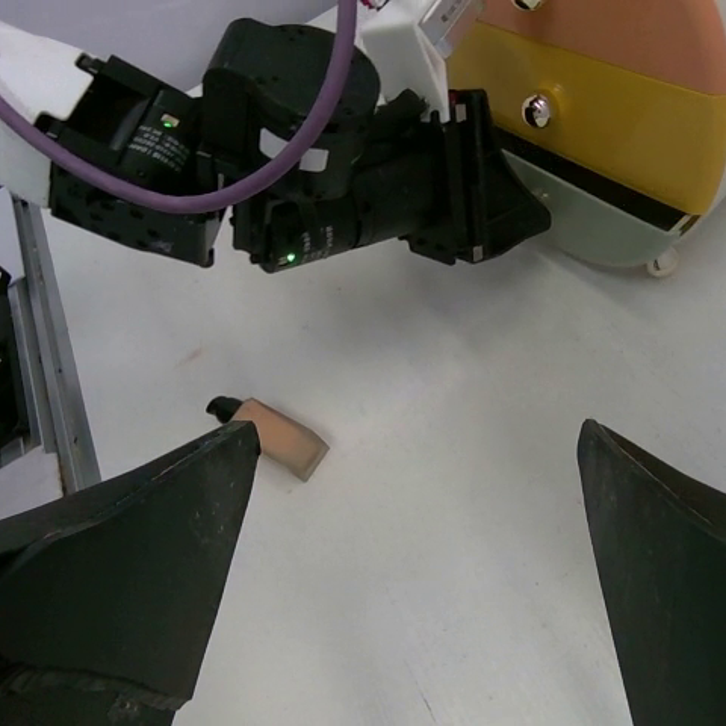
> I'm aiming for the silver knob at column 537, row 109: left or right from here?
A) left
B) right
B
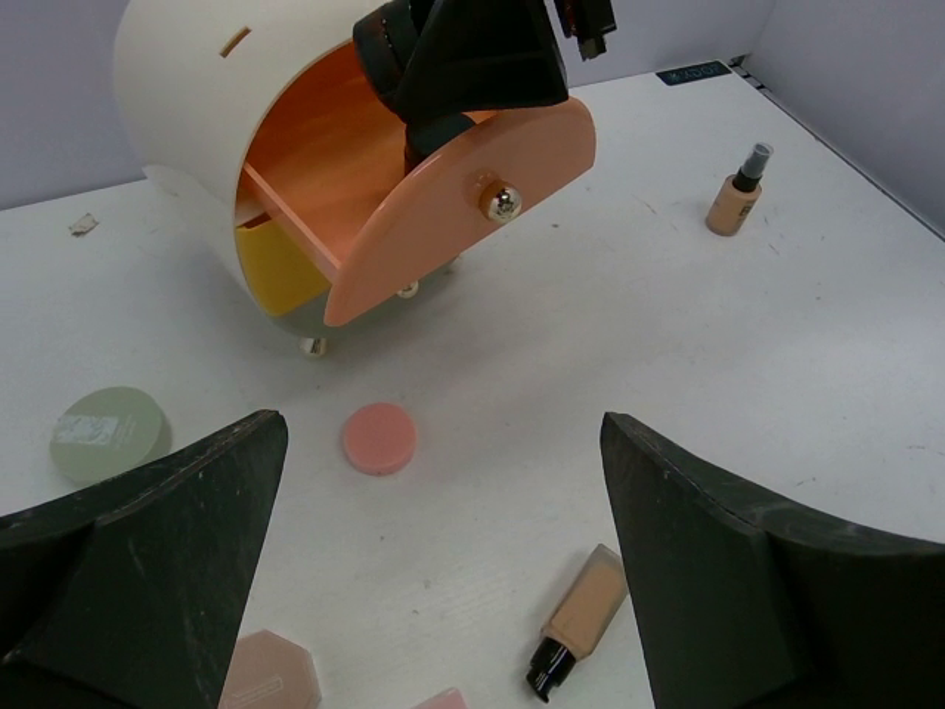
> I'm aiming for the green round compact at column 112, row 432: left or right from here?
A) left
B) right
A
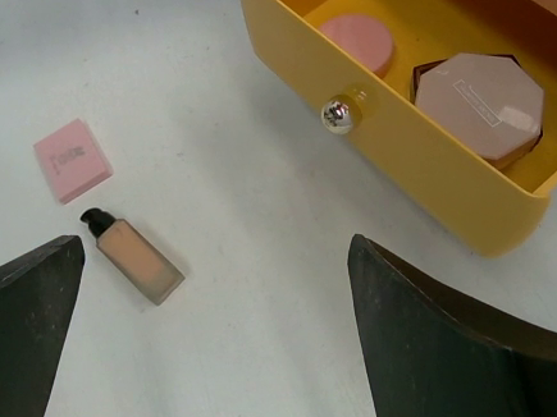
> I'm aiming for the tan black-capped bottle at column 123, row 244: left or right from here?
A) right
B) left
B
